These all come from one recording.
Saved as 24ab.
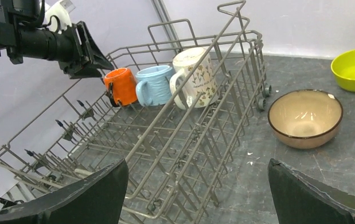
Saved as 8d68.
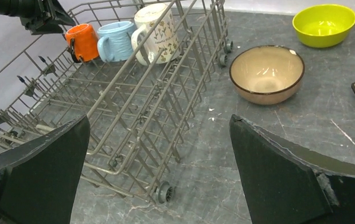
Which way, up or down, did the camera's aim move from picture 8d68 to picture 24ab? up
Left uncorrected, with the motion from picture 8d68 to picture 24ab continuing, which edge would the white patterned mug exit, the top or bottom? bottom
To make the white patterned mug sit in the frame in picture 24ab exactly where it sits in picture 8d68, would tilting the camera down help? yes
